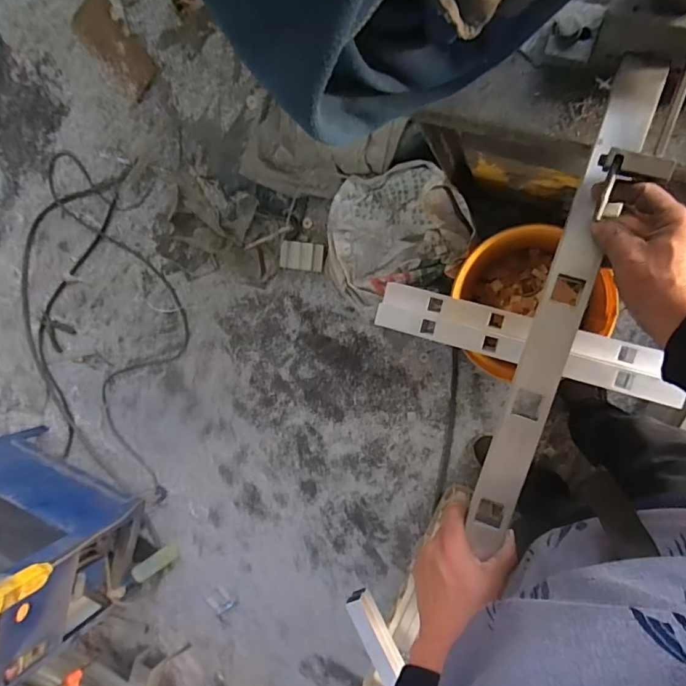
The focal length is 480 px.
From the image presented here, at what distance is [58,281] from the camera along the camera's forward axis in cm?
160.2

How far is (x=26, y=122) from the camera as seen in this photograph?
1589mm

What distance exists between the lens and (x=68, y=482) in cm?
150.1

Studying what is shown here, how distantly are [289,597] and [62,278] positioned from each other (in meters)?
1.19

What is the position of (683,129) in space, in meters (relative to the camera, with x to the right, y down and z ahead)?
(0.333, -0.207, 0.447)

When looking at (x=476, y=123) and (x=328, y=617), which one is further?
(x=328, y=617)

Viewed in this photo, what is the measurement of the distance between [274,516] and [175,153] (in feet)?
3.53

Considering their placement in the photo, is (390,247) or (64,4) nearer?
(390,247)

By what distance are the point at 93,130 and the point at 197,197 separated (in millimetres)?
384

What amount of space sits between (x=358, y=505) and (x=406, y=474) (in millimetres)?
174

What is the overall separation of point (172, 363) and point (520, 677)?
143.3 centimetres

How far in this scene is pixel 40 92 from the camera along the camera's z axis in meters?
1.56

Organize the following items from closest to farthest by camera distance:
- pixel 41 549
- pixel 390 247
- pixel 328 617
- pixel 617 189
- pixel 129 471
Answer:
pixel 617 189
pixel 390 247
pixel 41 549
pixel 328 617
pixel 129 471

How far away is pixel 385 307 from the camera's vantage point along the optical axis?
870 millimetres

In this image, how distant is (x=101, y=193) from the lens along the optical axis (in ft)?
4.98

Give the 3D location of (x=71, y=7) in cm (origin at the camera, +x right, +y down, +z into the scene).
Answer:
(-72.0, -89.9, 145.8)

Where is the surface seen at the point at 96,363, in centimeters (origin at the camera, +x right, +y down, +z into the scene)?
(-75.8, 7.3, 160.6)

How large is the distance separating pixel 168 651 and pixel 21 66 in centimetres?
185.2

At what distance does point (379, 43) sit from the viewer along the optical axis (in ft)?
0.85

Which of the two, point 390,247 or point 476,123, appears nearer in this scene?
point 476,123

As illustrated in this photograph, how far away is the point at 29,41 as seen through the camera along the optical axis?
1.55 meters

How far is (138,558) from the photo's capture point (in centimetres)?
154.7

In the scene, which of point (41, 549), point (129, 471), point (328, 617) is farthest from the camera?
point (129, 471)
